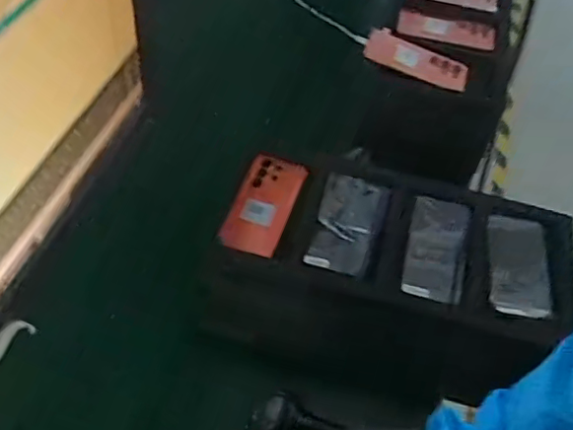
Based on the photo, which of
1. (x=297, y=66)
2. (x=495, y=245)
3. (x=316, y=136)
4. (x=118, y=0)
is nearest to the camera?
(x=118, y=0)

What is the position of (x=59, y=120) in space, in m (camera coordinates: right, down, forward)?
(-0.152, -0.063, 0.395)

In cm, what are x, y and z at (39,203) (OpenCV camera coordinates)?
(-15.9, -0.7, 37.9)

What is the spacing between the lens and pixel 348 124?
914mm

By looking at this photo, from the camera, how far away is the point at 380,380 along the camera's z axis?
78.4 centimetres

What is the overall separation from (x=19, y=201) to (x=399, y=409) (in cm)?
60.4

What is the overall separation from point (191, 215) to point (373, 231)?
23.8 centimetres

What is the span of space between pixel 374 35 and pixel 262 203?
31.5 centimetres

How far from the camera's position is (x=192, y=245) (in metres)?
0.758

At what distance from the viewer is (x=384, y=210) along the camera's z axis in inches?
30.95

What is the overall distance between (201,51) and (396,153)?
0.348 metres

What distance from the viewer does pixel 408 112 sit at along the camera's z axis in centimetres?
89.5

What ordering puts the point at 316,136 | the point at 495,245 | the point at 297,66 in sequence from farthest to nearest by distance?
the point at 316,136 → the point at 297,66 → the point at 495,245

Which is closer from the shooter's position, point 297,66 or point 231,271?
point 231,271

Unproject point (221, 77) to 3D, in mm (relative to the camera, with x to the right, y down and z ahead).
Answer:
(-97, -206, 880)

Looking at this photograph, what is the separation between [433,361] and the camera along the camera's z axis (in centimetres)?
75.9

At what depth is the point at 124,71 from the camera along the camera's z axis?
17.42 inches

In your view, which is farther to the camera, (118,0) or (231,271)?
(231,271)

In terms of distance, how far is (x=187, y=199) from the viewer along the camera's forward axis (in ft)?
2.576

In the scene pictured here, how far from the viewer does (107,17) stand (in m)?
0.399

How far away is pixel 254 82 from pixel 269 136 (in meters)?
0.109

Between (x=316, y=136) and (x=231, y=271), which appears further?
(x=316, y=136)

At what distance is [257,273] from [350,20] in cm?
71.1
